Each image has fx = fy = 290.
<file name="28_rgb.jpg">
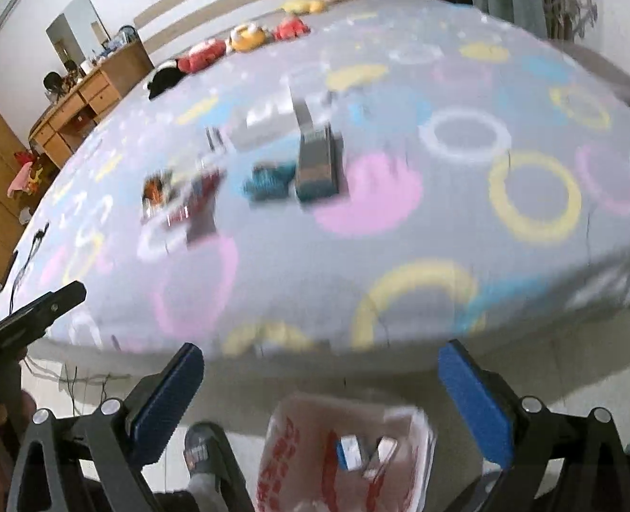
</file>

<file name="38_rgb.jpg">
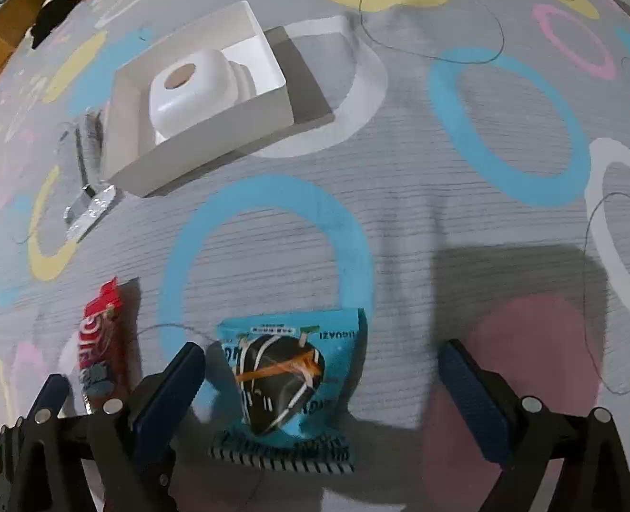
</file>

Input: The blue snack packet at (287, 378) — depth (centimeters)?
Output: about 8.9 centimeters
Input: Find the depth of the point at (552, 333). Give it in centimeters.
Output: about 9.4 centimeters
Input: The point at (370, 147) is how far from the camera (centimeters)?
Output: about 12.3 centimeters
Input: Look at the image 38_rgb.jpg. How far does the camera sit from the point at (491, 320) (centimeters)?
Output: about 10.1 centimeters
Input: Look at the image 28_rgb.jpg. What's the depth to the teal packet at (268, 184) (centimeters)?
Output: about 27.6 centimeters
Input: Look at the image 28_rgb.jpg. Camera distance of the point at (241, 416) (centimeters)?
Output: about 61.2 centimeters
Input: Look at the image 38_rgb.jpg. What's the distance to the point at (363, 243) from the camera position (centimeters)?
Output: about 11.5 centimeters
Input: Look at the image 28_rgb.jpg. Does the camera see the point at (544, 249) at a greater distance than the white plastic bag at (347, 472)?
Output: no
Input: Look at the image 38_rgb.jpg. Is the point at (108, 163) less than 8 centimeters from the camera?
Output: no
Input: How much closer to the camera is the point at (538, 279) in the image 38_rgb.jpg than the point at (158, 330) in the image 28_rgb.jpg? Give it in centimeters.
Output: 15.4 centimeters
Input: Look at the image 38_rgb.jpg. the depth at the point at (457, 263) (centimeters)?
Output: about 10.8 centimeters
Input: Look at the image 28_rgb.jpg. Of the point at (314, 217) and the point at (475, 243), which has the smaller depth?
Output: the point at (475, 243)
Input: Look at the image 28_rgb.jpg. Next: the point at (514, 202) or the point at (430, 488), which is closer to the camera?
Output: the point at (514, 202)
